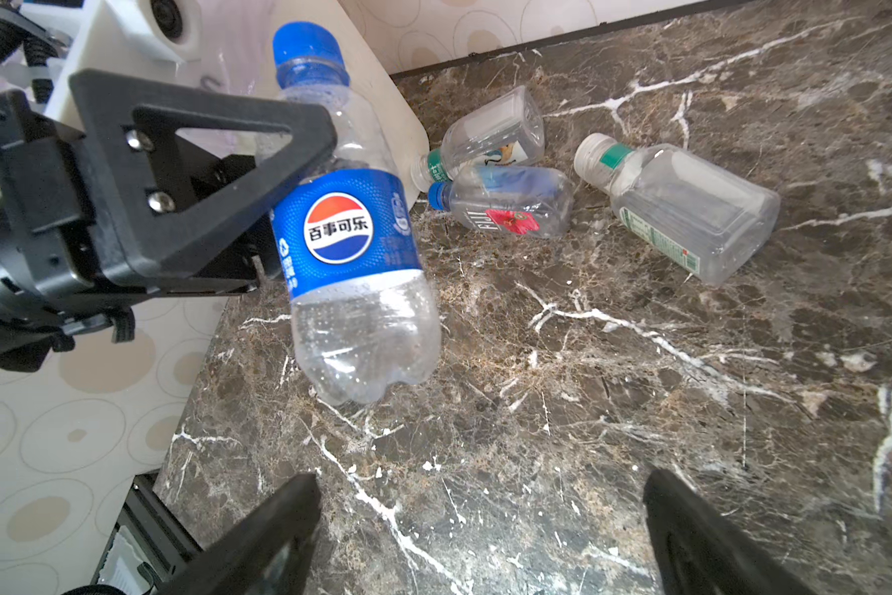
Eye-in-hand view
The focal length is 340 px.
Question: Suppose each object is pasted where the other one was. Is the white-capped square bottle at pixel x=684, y=207 now to the right or left of the FIJI bottle at pixel x=506, y=205?
Answer: left

Question: Is the claim 'the white-capped square bottle at pixel x=684, y=207 is nearer the camera than the Pepsi bottle at pixel x=344, y=234' true?
Answer: no

Question: Measuring each object's horizontal distance from the right edge of the image, which is farther, the white-capped square bottle at pixel x=684, y=207 or the FIJI bottle at pixel x=506, y=205?
Answer: the FIJI bottle

Question: Assuming the FIJI bottle at pixel x=506, y=205 and the Pepsi bottle at pixel x=344, y=234 were identical in real size, which would cover more pixels, the FIJI bottle at pixel x=506, y=205 or the Pepsi bottle at pixel x=344, y=234?
Answer: the Pepsi bottle

